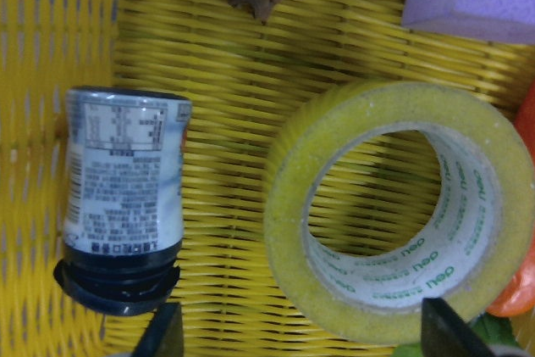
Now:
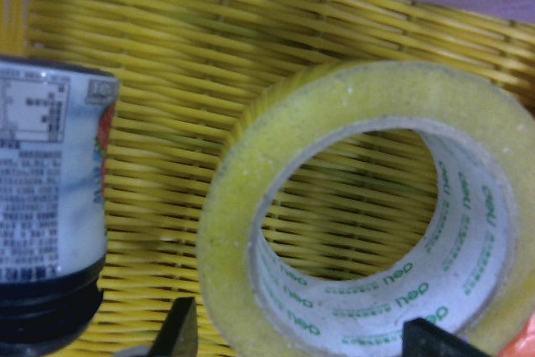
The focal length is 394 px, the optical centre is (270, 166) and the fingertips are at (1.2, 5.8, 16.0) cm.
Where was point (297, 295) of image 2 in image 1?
[334, 265]
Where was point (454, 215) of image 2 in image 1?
[454, 196]
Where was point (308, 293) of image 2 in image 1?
[342, 265]
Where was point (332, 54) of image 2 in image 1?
[350, 73]
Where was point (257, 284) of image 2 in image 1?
[308, 251]
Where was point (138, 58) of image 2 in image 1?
[199, 83]
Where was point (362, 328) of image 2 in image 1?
[387, 288]
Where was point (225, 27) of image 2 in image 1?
[265, 56]
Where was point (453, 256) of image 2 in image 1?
[456, 228]
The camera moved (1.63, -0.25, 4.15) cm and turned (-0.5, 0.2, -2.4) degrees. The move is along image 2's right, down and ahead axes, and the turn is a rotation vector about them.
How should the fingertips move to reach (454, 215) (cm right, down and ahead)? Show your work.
Same point in image 1: (454, 196)
Lens distortion: small
Corrected for the turn = (454, 196) rotated by (0.5, -0.2, 2.4) degrees = (451, 200)
Parallax in y = 200 - 215 = -15 px
Pixels from centre = 200 - 166 = 34 px
Depth = (focal length * move down - pixels from centre * move ahead) / parallax = (394 * (-0.25) - 34 * 4.15) / (-15) = (-98.5 - 141.1) / (-15) = -239.6 / (-15) = 16.0 cm
Right of the camera = (x - centre x) * depth / focal length = (454 - 270) * 16.0 / 394 = 7.5 cm
Down from the camera = (y - centre y) * depth / focal length = (215 - 166) * 16.0 / 394 = 2.0 cm
Offset = (right, down, depth) - fingertips = (7.5, 2.0, 16.0) - (1.2, 5.8, 16.0) = (6.3, -3.8, 0.0) cm
Is that point where the fingertips would close? no
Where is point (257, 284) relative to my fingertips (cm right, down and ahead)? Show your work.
Same point in image 1: (308, 251)
Lens distortion: small
Corrected for the turn = (308, 251) rotated by (0.5, -0.2, 2.4) degrees = (303, 249)
Parallax in x = 303 - 257 = 46 px
Pixels from centre = 303 - 270 = 33 px
Depth = (focal length * move right - pixels from centre * move ahead) / parallax = (394 * 1.63 - 33 * 4.15) / 46 = (642.22 - 136.95) / 46 = 505.27 / 46 = 11.0 cm
Right of the camera = (x - centre x) * depth / focal length = (257 - 270) * 11.0 / 394 = -0.4 cm
Down from the camera = (y - centre y) * depth / focal length = (284 - 166) * 11.0 / 394 = 3.3 cm
Offset = (right, down, depth) - fingertips = (-0.4, 3.3, 11.0) - (1.2, 5.8, 16.0) = (-1.6, -2.5, -5.0) cm
Is that point where the fingertips would close? no
